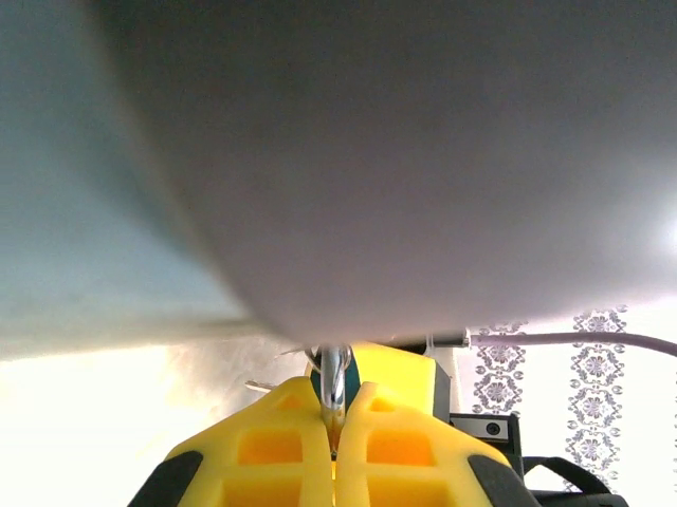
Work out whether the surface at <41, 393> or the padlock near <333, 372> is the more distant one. As for the surface at <41, 393> and the padlock near <333, 372>, the farther away is the surface at <41, 393>.
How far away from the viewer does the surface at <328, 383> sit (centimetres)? The camera sees the surface at <328, 383> at a depth of 7.8 cm.
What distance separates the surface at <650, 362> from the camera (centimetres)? Measured from the camera, the surface at <650, 362> is 59.1 cm away.
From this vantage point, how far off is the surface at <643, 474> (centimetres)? The surface at <643, 474> is at a depth of 57.8 cm.
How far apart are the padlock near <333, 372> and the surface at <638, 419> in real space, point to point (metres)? The padlock near <333, 372> and the surface at <638, 419> are 0.702 m apart.
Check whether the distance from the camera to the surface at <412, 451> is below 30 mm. nope
